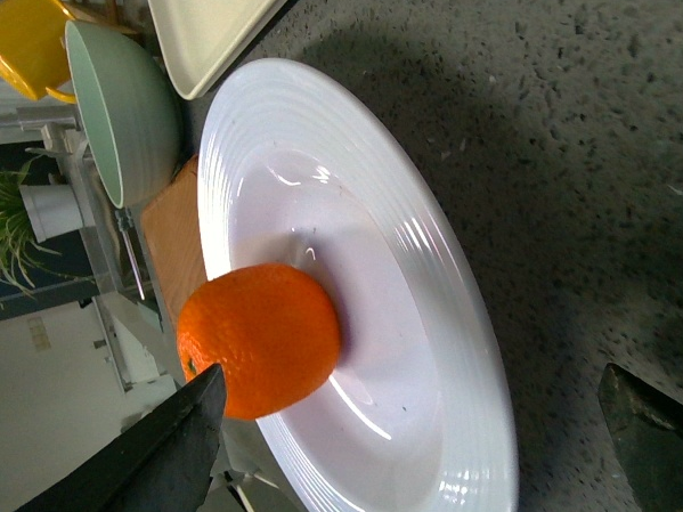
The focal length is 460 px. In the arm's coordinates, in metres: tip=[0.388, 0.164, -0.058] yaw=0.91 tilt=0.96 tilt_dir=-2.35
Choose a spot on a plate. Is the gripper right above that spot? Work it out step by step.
Plate: at (399, 450)
Going straight down, the gripper lands at: (461, 348)
Error right in the image ≈ -0.046 m
Error up in the image ≈ -0.085 m
Image right, in the arm's axes = (cos(yaw), sin(yaw)) = (cos(0.91), sin(0.91)) = (0.614, 0.790)
Image up, in the arm's axes = (-sin(yaw), cos(yaw)) = (-0.790, 0.614)
Move = error right * image right + error up * image up = -0.046 * (0.614, 0.790) + (-0.085) * (-0.790, 0.614) = (0.039, -0.089) m
Goal = tip + move = (0.388, 0.164) + (0.039, -0.089) = (0.427, 0.075) m
Distance to move = sqrt(0.039^2 + (-0.089)^2) = 0.097 m
Lined up (within 0.02 m)? 0.097 >= 0.02, so no
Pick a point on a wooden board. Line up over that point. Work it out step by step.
Wooden board: at (171, 228)
Going straight down, the gripper lands at: (461, 348)
Error right in the image ≈ -0.362 m
Error up in the image ≈ -0.076 m, ignoring height (the point only appears above the landing spot because of the viewpoint)
Image right, in the arm's axes = (cos(yaw), sin(yaw)) = (cos(0.91), sin(0.91)) = (0.614, 0.790)
Image up, in the arm's axes = (-sin(yaw), cos(yaw)) = (-0.790, 0.614)
Move = error right * image right + error up * image up = -0.362 * (0.614, 0.790) + (-0.076) * (-0.790, 0.614) = (-0.162, -0.333) m
Goal = tip + move = (0.388, 0.164) + (-0.162, -0.333) = (0.226, -0.169) m
Distance to move = sqrt((-0.162)^2 + (-0.333)^2) = 0.370 m
Lined up already (within 0.02 m)? 0.370 >= 0.02, so no
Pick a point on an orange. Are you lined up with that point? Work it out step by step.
Orange: at (262, 319)
Going straight down, the gripper lands at: (461, 348)
Error right in the image ≈ -0.095 m
Error up in the image ≈ -0.034 m, ignoring height (the point only appears above the landing spot because of the viewpoint)
Image right, in the arm's axes = (cos(yaw), sin(yaw)) = (cos(0.91), sin(0.91)) = (0.614, 0.790)
Image up, in the arm's axes = (-sin(yaw), cos(yaw)) = (-0.790, 0.614)
Move = error right * image right + error up * image up = -0.095 * (0.614, 0.790) + (-0.034) * (-0.790, 0.614) = (-0.031, -0.096) m
Goal = tip + move = (0.388, 0.164) + (-0.031, -0.096) = (0.357, 0.068) m
Distance to move = sqrt((-0.031)^2 + (-0.096)^2) = 0.101 m
Lined up (within 0.02 m)? 0.101 >= 0.02, so no
